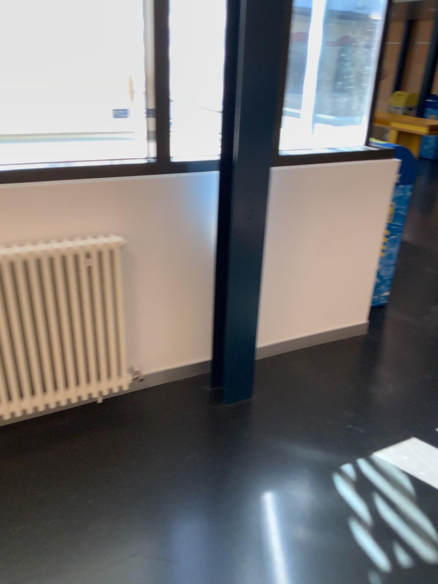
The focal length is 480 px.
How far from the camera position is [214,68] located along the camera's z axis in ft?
6.01

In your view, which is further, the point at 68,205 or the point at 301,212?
the point at 301,212

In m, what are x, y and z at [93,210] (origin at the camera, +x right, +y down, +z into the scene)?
(-0.51, -0.31, 1.99)

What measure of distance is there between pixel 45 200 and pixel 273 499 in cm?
144

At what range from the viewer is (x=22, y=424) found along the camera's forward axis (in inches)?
85.2

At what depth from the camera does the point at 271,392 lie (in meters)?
2.43

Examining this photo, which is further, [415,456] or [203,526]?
[415,456]

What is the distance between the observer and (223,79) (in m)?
1.75

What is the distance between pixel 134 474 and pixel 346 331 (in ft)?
5.46

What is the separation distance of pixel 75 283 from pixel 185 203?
1.93 ft

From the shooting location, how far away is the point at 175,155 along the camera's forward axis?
6.78 feet

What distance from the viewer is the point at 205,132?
196 centimetres

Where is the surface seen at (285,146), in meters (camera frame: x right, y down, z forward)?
(0.33, -0.68, 2.35)

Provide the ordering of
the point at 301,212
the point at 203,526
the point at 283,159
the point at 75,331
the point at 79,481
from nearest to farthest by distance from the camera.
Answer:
the point at 203,526, the point at 79,481, the point at 75,331, the point at 283,159, the point at 301,212

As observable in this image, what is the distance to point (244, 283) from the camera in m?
2.12

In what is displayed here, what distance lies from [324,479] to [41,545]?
42.2 inches

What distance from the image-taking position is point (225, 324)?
7.14ft

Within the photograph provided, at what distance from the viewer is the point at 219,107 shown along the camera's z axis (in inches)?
72.8

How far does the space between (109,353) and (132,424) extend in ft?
1.11

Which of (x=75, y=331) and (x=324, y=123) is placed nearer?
(x=75, y=331)

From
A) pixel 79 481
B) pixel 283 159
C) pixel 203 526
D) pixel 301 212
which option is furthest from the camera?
pixel 301 212

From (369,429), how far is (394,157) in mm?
1600

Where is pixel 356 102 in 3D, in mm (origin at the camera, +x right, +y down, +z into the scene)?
(718, -953, 2520)
